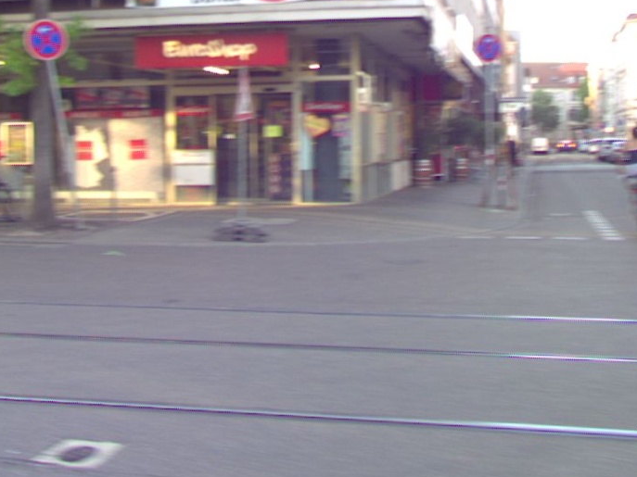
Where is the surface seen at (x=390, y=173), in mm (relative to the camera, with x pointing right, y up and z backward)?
(1785, 1567, -22861)

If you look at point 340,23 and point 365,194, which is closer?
point 340,23

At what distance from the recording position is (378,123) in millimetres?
19965

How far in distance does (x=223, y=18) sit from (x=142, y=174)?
440cm

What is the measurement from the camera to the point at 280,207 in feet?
61.9

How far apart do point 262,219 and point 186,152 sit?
3367mm

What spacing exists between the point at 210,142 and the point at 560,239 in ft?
34.7

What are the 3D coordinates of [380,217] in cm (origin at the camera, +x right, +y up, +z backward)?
(114, 39, -1706)

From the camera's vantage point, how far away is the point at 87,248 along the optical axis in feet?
42.9

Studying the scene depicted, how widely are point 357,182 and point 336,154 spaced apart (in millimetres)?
809

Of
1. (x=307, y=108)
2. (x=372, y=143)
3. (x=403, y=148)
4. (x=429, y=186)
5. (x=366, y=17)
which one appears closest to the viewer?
(x=366, y=17)

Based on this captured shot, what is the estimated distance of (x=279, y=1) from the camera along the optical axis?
1630 centimetres

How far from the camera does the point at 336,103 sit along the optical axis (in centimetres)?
1859

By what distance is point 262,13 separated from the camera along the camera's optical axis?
16349 millimetres

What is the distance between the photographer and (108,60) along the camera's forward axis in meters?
21.7

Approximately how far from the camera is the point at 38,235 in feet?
47.5

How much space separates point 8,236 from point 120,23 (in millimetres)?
4656

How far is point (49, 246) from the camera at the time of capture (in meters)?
13.3

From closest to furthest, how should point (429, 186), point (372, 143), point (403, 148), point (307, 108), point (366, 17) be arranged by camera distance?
1. point (366, 17)
2. point (307, 108)
3. point (372, 143)
4. point (403, 148)
5. point (429, 186)

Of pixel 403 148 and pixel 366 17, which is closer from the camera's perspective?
pixel 366 17

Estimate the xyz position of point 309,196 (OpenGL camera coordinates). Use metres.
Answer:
(-0.19, 0.87, -19.40)

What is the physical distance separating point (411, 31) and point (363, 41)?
1.46 metres

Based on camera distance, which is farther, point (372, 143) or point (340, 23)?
point (372, 143)
